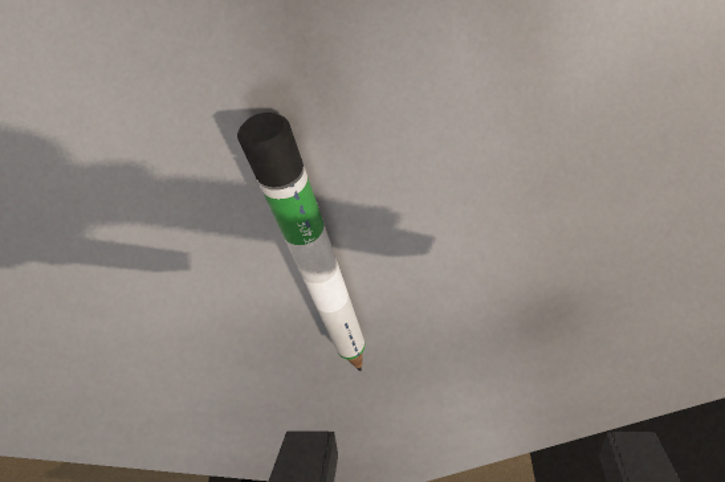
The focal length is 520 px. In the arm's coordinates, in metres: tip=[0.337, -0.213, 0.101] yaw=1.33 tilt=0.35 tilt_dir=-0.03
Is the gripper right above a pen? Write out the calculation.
Pen: pixel (301, 225)
Going straight down, the gripper lands at: (445, 245)
Offset right in the image: about -0.036 m
Offset up in the image: about 0.027 m
Image right, in the arm's axes = (cos(yaw), sin(yaw)) = (cos(1.33), sin(1.33)) = (0.238, 0.971)
Image up, in the arm's axes = (-sin(yaw), cos(yaw)) = (-0.971, 0.238)
Move = offset right * image right + offset up * image up = -0.036 * (0.238, 0.971) + 0.027 * (-0.971, 0.238) = (-0.035, -0.029) m
Target = tip + move = (0.337, -0.213) + (-0.035, -0.029) = (0.302, -0.242) m
Length of the move = sqrt((-0.035)^2 + (-0.029)^2) = 0.045 m
Lined up (within 0.02 m)? 0.045 >= 0.02, so no
